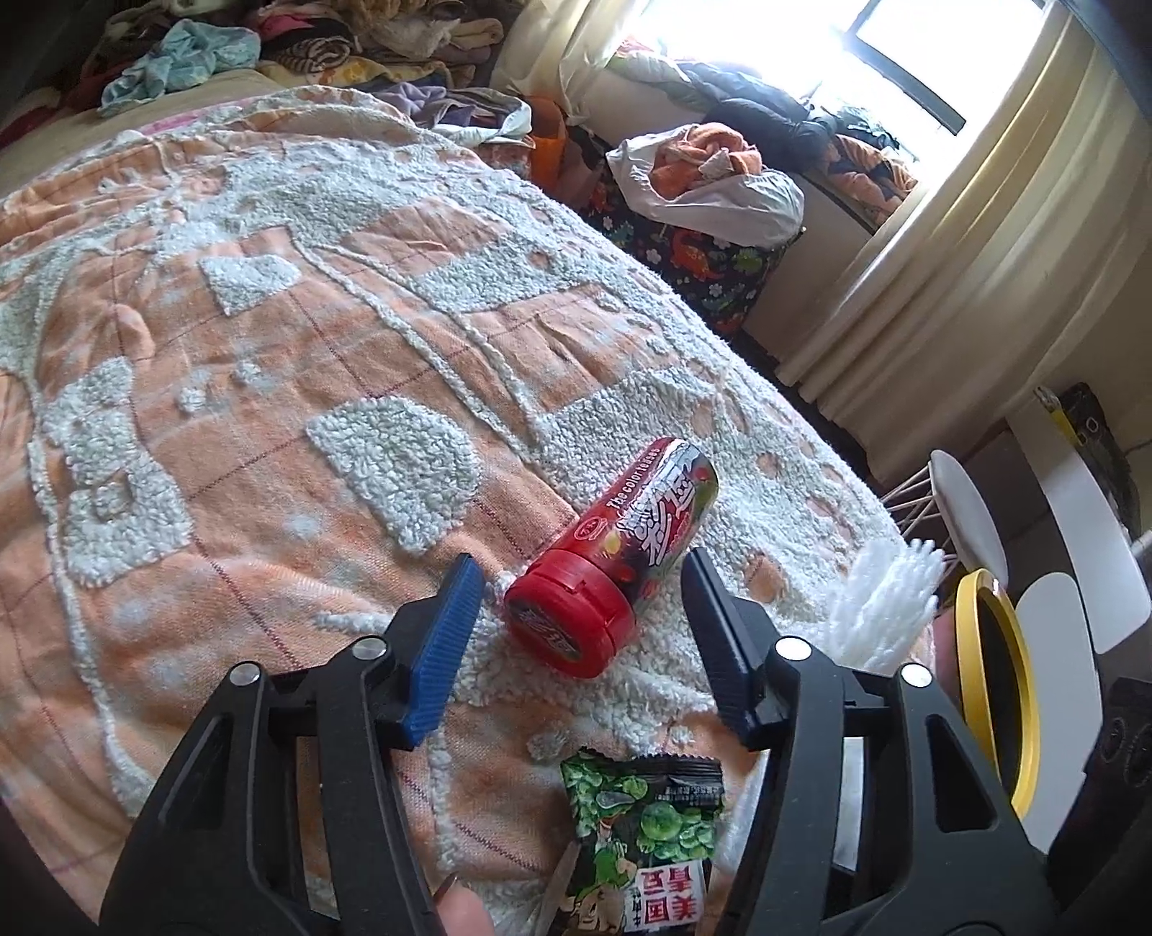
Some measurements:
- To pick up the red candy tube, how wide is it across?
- 0.030 m.
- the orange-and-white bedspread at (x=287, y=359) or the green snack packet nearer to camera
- The green snack packet.
